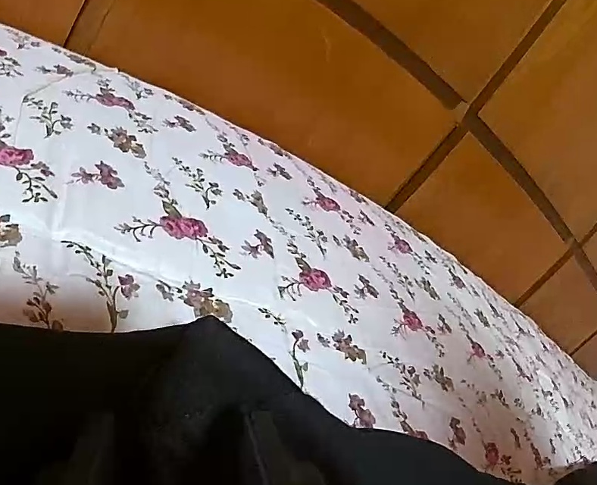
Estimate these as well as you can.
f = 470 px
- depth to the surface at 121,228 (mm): 201
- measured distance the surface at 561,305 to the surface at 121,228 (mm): 887
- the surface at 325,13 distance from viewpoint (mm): 405
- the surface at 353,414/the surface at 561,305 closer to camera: surface at 353,414
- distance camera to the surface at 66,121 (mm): 236
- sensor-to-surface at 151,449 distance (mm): 108
